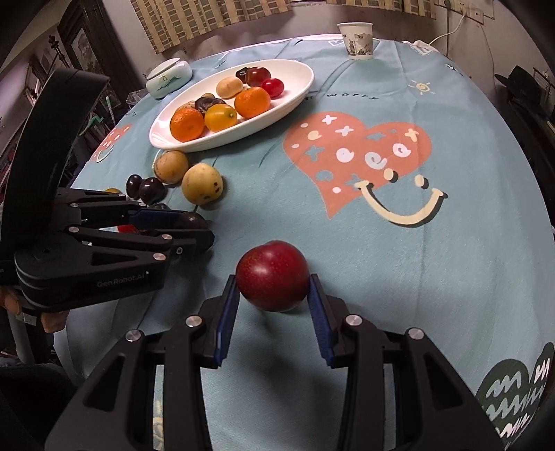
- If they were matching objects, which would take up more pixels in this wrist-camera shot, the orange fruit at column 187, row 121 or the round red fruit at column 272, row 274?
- The round red fruit.
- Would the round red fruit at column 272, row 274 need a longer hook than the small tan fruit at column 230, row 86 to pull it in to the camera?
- No.
